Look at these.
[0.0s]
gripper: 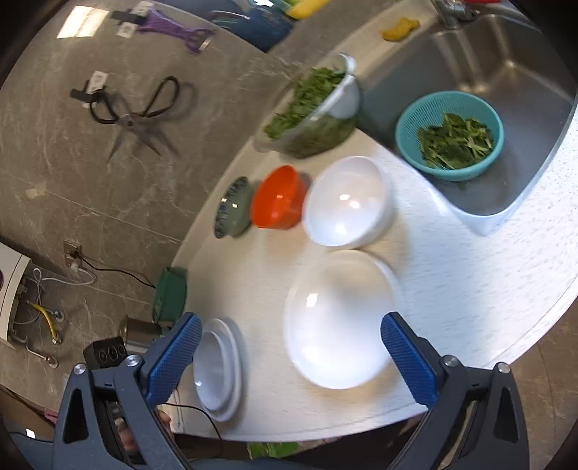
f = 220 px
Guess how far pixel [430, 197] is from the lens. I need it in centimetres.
20.0 centimeters
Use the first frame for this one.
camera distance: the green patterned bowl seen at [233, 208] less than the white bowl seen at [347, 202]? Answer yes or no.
no
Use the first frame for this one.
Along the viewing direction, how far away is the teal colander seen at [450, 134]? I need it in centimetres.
35.5 centimeters
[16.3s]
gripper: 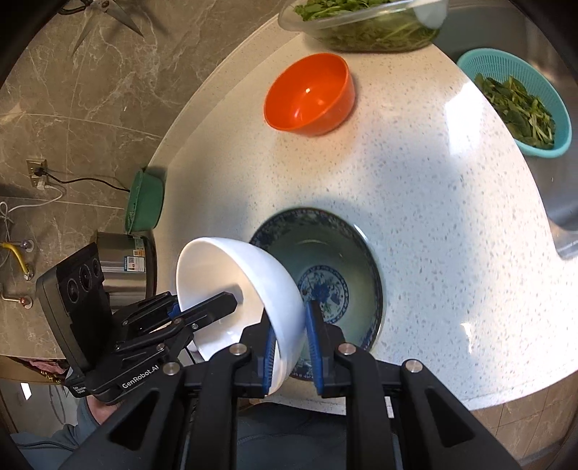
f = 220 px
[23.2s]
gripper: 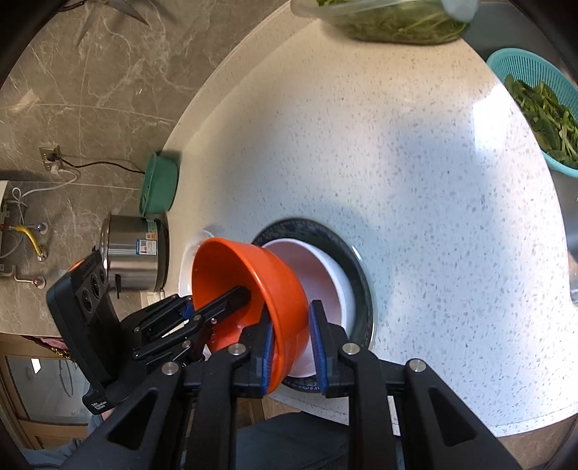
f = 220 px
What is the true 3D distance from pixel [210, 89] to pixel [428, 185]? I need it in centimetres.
47.1 centimeters
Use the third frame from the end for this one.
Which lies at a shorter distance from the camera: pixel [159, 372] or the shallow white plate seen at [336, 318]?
pixel [159, 372]
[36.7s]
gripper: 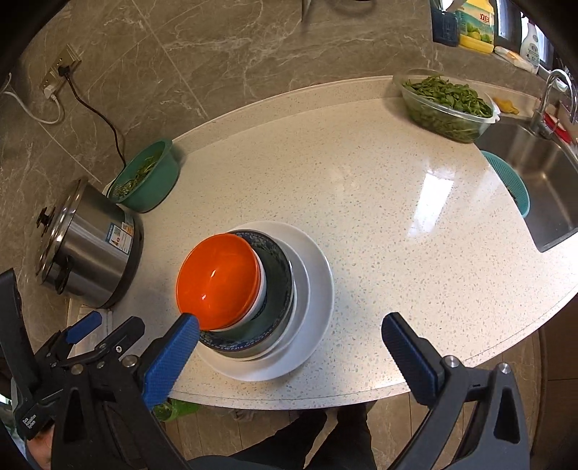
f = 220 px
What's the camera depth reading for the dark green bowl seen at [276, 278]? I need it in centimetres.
24.2 centimeters
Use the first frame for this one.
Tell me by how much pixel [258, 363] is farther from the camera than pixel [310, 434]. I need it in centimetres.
11.6 centimeters
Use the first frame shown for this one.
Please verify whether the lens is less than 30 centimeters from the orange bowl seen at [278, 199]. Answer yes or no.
no
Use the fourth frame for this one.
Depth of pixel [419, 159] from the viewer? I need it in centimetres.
32.6 centimeters
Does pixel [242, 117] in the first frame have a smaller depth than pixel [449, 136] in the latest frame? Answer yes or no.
no
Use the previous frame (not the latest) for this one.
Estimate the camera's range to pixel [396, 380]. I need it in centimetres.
6.3 centimeters
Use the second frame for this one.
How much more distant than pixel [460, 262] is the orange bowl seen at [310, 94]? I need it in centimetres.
8.8 centimeters
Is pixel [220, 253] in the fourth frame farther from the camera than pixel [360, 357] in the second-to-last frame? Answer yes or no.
yes
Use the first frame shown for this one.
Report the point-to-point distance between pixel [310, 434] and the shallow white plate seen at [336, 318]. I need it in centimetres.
16.0 centimeters
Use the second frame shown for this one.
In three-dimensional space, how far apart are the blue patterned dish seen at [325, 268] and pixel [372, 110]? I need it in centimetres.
17.6 centimeters
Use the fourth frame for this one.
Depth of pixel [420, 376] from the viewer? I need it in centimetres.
6.5 centimeters
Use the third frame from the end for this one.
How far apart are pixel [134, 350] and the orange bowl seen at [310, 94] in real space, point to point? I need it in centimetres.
32.1 centimeters
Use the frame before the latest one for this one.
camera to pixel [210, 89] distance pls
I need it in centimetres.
37.0 centimeters
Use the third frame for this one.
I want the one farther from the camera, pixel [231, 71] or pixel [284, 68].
pixel [231, 71]
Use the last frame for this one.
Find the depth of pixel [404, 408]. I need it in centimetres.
71.4 centimeters
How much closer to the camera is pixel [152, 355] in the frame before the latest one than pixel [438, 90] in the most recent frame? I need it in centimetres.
17.9 centimeters
